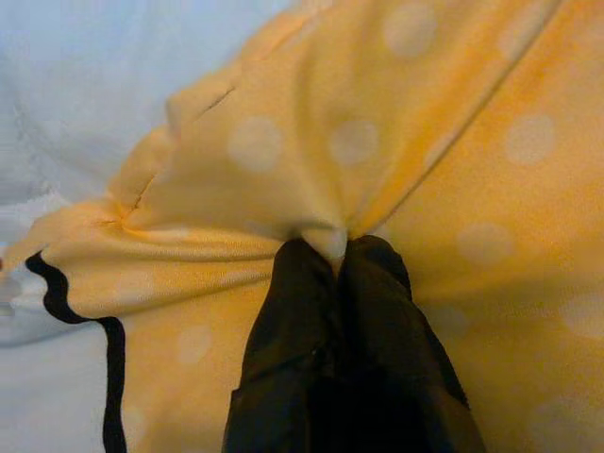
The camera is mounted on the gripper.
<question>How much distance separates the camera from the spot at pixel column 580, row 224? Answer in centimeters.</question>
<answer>Roughly 7.4 centimeters from the viewpoint.</answer>
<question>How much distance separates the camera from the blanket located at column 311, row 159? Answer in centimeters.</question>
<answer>Roughly 8.4 centimeters from the viewpoint.</answer>
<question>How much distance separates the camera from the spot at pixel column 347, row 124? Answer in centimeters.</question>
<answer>Roughly 8.4 centimeters from the viewpoint.</answer>
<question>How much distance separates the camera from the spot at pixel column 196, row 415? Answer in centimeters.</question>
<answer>Roughly 9.4 centimeters from the viewpoint.</answer>
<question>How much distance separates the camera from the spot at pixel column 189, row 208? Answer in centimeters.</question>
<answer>Roughly 9.7 centimeters from the viewpoint.</answer>
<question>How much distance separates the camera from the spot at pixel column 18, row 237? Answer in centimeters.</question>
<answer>Roughly 12.0 centimeters from the viewpoint.</answer>
